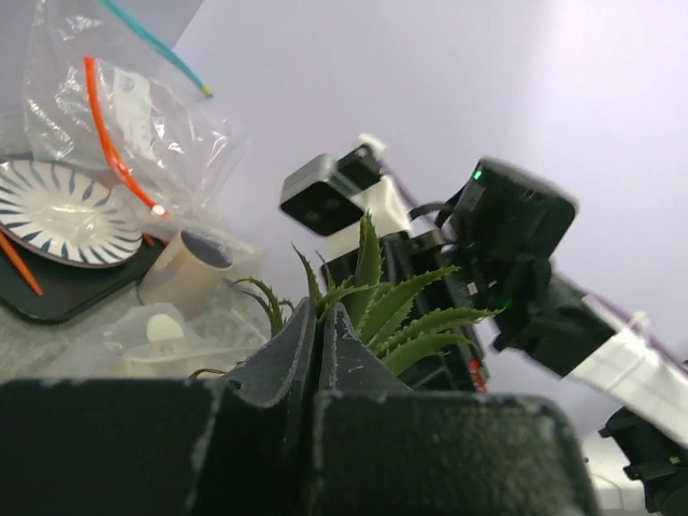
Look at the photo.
range to point (19, 289) (centimetres)	46.0
point (628, 478) z-depth (centimetres)	39.4
point (70, 313) or point (188, 174) farther away	point (188, 174)
range to point (514, 183) (centimetres)	26.5
point (86, 89) depth from viewpoint (centimetres)	56.3
point (149, 127) camera range (centimetres)	60.3
point (149, 127) distance from point (86, 89) (centimetres)	8.8
